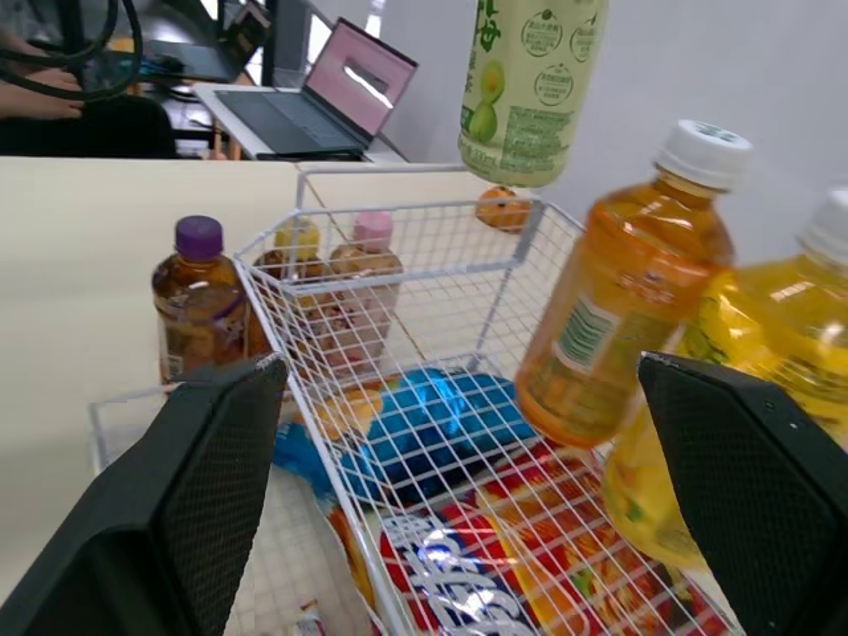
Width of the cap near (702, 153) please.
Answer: roughly 2.8 centimeters
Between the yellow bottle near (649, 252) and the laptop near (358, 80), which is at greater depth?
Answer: the laptop
